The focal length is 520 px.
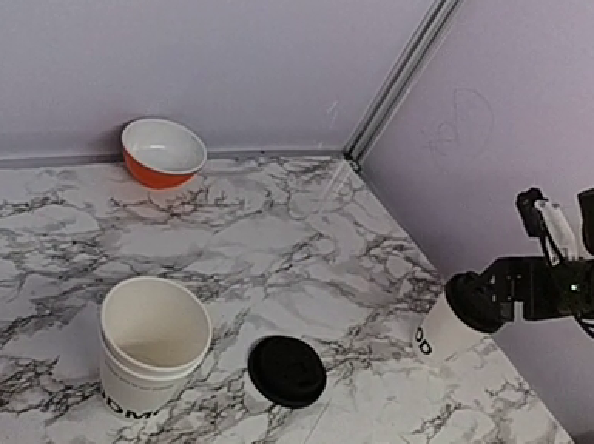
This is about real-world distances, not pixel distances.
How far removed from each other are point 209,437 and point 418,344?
0.31m

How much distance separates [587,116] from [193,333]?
2.043ft

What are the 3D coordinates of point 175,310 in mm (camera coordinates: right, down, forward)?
(-102, 73, 424)

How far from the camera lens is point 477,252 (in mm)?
844

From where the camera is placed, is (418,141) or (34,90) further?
(418,141)

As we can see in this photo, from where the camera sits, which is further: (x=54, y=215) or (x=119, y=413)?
(x=54, y=215)

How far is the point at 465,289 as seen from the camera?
0.60 metres

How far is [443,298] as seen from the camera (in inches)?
24.09

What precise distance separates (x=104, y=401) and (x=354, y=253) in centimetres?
43.8

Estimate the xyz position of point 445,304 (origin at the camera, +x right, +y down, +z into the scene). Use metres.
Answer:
(0.177, 0.100, 0.604)

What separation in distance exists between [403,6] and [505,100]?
0.23 metres

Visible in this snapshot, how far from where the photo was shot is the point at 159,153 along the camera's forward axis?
709 mm

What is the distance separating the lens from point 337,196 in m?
0.86

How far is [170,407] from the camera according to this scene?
0.47 m

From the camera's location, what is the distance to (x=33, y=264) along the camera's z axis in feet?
1.70

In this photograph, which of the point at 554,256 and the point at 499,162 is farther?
the point at 499,162

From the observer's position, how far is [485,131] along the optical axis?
81.1 centimetres

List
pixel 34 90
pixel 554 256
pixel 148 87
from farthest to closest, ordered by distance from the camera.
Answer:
pixel 148 87
pixel 34 90
pixel 554 256

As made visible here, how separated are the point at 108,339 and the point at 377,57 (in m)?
0.68

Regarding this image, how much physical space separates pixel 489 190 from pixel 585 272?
38.3cm

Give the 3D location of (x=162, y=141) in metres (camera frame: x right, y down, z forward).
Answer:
(-0.189, -0.113, 0.711)

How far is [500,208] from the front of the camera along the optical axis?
2.639 ft

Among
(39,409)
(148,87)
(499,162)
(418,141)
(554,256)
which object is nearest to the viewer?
(39,409)
